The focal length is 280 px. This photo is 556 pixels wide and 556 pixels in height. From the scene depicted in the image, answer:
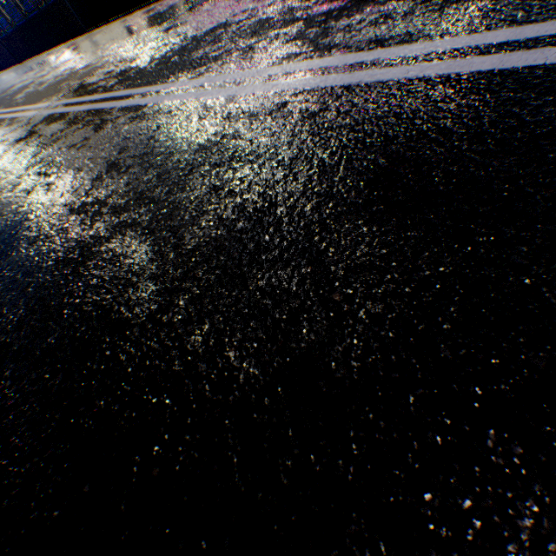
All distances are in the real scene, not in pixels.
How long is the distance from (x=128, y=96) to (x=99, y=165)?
1.55m

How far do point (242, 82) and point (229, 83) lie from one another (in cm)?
14

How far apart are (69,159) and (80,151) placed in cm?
11

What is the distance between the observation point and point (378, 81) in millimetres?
1455

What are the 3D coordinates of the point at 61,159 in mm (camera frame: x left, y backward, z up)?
(1995, -2559, 1091)

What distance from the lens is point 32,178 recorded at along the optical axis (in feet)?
8.24

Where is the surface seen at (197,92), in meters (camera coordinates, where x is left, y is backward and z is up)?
(0.68, -2.36, 1.58)

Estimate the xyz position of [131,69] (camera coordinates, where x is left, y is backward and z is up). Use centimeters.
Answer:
(210, -398, 298)

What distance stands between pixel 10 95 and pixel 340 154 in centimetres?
1120

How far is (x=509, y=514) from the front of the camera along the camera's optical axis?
0.47 m

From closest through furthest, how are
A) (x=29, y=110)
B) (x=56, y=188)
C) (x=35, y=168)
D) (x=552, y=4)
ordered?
(x=552, y=4)
(x=56, y=188)
(x=35, y=168)
(x=29, y=110)

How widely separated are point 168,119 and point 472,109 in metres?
2.06

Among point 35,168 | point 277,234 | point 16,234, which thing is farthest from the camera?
point 35,168

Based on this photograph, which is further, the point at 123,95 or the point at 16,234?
the point at 123,95

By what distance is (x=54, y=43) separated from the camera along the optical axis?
14.9 m

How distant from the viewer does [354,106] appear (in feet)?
4.56

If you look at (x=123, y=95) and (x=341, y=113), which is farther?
(x=123, y=95)

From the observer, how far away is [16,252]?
1721 millimetres

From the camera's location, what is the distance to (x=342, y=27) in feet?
6.89

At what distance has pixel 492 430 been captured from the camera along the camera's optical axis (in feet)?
1.76

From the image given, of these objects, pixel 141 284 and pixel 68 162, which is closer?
pixel 141 284

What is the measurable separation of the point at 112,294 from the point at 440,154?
139 centimetres

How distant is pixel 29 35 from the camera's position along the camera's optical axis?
610 inches
